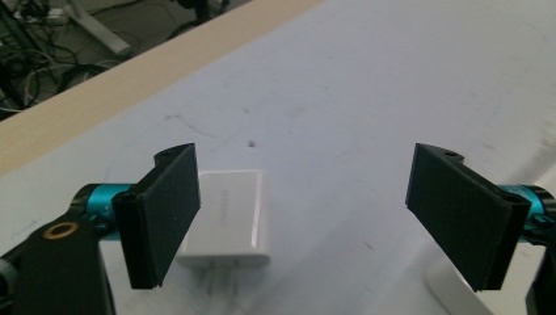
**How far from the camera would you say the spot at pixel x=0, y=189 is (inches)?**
7.1 in

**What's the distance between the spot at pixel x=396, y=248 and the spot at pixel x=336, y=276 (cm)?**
4.0 cm

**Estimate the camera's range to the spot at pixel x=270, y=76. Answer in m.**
0.246 m

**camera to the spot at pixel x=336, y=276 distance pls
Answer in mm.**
156 mm

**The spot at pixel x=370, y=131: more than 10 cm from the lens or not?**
Yes

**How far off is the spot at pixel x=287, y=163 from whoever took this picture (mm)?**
197 mm

